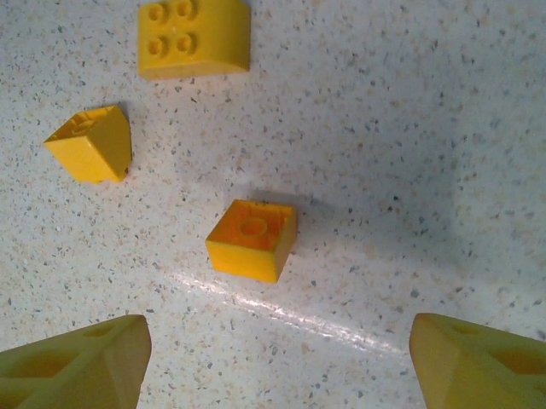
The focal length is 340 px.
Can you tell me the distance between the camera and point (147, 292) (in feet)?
0.65

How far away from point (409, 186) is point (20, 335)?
0.913 ft

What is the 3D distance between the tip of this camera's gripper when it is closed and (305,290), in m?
0.08

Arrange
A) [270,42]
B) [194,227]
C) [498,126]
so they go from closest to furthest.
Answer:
[498,126]
[270,42]
[194,227]

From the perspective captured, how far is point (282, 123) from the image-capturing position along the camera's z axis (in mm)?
166

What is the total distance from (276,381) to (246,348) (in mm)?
23

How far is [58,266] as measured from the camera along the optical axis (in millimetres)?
222

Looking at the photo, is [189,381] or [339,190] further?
[189,381]

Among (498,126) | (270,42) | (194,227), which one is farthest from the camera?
(194,227)

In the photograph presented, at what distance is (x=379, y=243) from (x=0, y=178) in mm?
259

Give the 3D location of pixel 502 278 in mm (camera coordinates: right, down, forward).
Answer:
(96, 30, 139)

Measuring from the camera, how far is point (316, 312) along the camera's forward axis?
0.17 meters

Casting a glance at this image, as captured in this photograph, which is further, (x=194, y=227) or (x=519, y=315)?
(x=194, y=227)

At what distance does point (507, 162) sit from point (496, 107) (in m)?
0.02

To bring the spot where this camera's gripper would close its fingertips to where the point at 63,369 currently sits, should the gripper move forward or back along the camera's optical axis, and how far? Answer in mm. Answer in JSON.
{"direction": "back", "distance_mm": 30}

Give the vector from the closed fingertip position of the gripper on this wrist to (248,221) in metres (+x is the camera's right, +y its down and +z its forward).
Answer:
(-0.013, -0.029, 0.059)

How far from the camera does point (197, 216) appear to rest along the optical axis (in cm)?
18.5

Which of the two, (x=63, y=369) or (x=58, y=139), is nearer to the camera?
(x=63, y=369)

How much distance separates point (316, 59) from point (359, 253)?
0.310 feet

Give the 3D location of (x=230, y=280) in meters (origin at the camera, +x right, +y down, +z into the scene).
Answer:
(-0.023, 0.039, 0.181)

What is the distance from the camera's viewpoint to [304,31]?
159 millimetres

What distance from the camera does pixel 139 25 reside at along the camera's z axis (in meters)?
0.17

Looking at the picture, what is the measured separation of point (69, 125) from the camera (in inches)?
7.50

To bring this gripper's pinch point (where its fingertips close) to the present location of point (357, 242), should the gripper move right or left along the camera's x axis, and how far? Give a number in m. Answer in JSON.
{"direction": "right", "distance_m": 0.038}

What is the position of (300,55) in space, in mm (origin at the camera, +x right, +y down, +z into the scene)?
(13, -74, 161)

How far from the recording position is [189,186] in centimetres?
18.5

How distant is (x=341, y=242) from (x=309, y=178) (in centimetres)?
3.5
